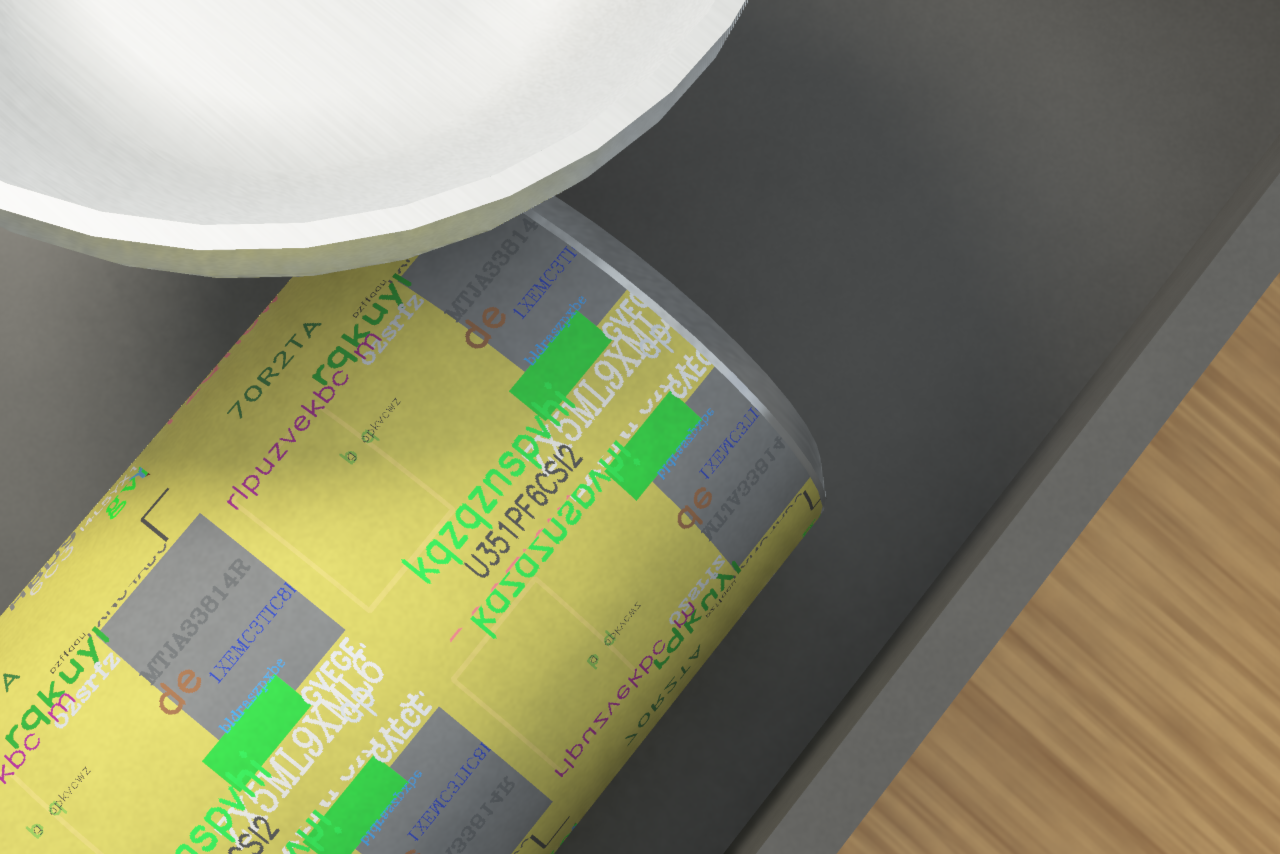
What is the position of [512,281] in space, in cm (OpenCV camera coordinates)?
(-1.5, -1.7, 26.3)

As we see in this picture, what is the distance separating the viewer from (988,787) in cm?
32.8

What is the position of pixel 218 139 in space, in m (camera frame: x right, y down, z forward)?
(-0.052, -0.036, 0.276)

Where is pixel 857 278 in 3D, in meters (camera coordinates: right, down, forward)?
(0.033, -0.023, 0.340)

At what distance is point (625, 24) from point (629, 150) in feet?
0.217

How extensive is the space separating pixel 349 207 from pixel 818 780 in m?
0.088

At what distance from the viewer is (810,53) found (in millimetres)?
347

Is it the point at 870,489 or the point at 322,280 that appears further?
the point at 870,489

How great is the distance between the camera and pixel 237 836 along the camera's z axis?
9.82 inches

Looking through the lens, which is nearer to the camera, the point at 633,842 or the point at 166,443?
the point at 166,443

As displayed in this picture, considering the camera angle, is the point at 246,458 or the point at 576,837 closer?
the point at 246,458

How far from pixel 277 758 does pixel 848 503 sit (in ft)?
0.368

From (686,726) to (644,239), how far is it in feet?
0.244

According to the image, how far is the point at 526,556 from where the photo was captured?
25.8cm

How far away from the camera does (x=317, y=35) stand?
0.283 metres

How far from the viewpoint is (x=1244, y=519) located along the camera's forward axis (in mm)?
337

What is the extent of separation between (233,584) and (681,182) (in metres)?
0.116

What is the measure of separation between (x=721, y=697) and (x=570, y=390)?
82 mm

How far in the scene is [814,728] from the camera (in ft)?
1.069

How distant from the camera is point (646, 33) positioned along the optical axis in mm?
273

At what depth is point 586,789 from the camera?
0.277 meters
